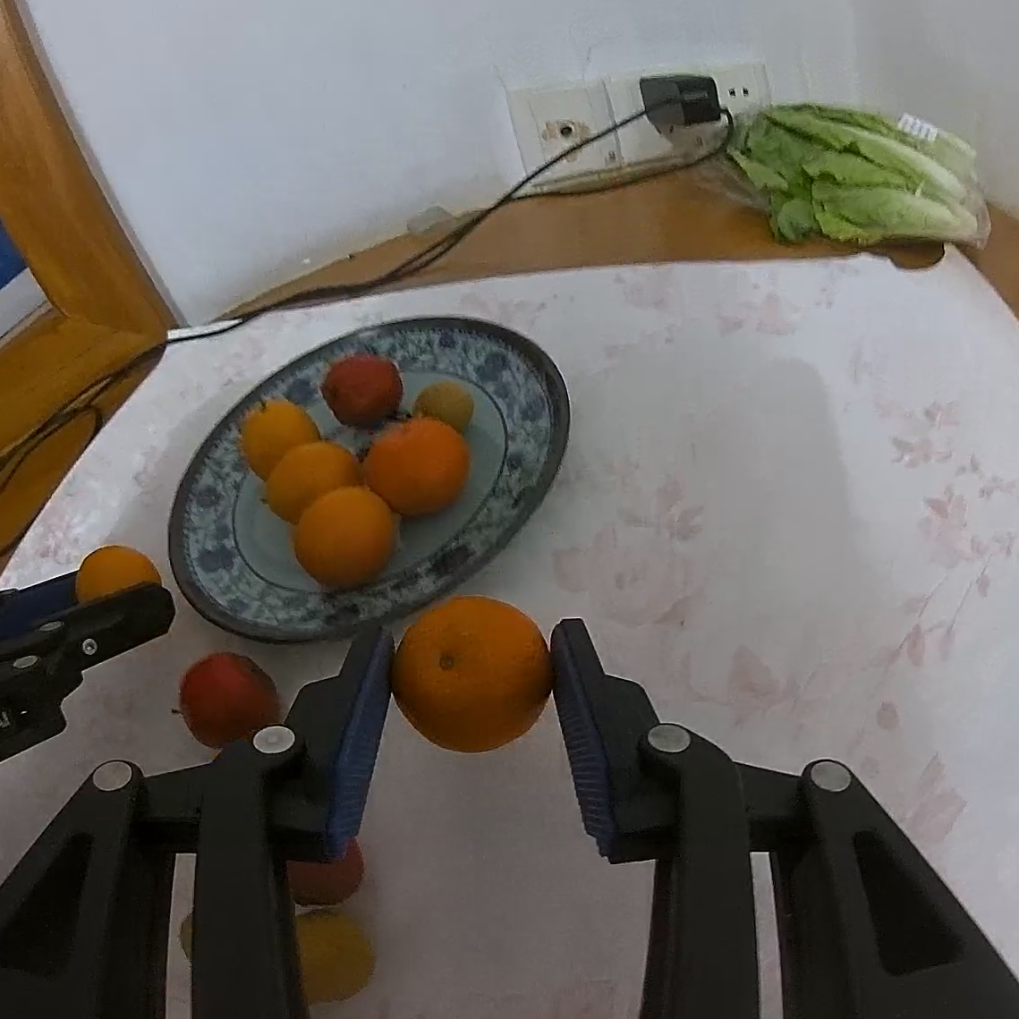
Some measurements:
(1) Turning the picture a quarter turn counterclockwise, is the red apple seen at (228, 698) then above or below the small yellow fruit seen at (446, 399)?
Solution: below
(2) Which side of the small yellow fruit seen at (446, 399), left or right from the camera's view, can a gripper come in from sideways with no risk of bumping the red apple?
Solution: right
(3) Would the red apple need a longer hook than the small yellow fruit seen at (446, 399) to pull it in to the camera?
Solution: no
